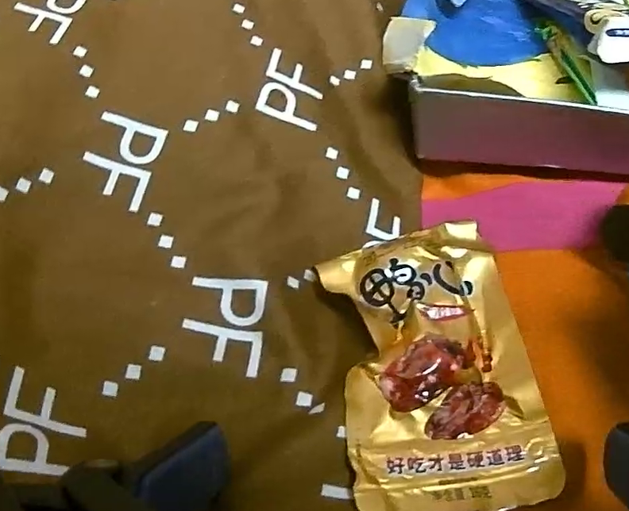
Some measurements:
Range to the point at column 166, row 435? 16.6 centimeters
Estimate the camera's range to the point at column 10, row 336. 16.0 centimeters
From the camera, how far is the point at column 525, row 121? 21.2 centimeters
